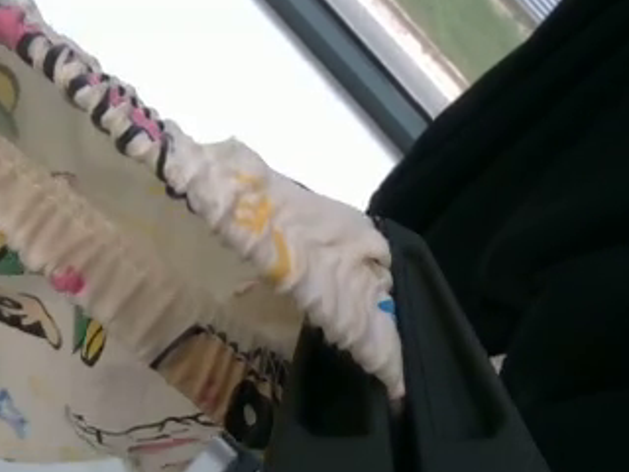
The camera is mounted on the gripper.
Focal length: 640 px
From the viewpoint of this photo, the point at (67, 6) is 53.3 inches away.
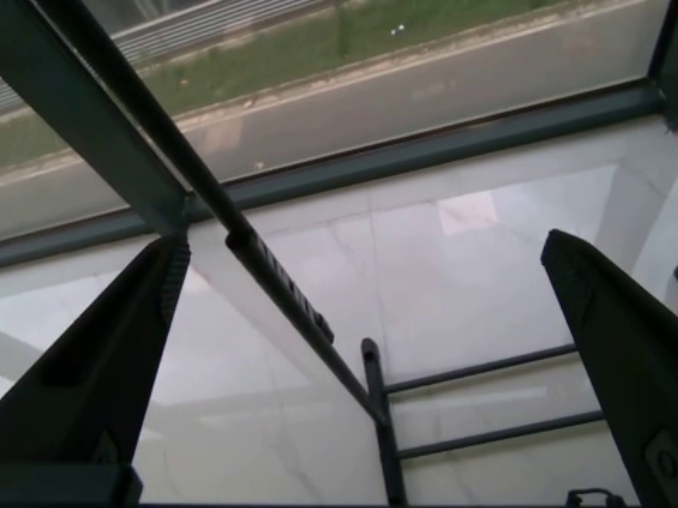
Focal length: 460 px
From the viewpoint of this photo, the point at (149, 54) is 48.4 inches away.
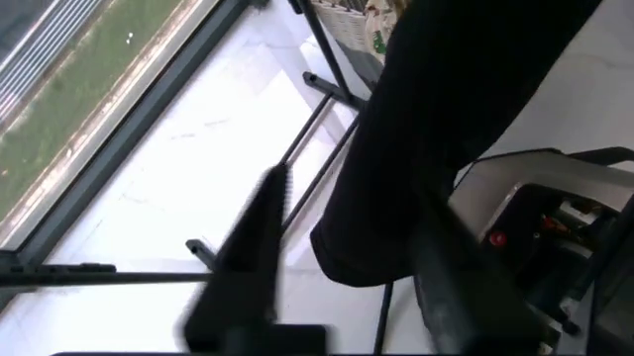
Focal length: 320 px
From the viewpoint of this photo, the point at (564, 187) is 21.9 inches away.
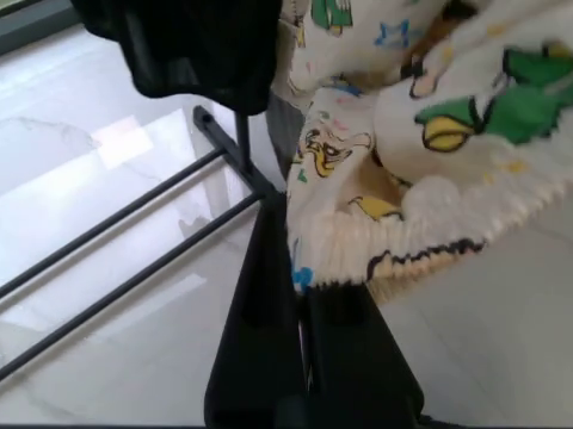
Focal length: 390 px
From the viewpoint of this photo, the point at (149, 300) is 32.8 inches away.
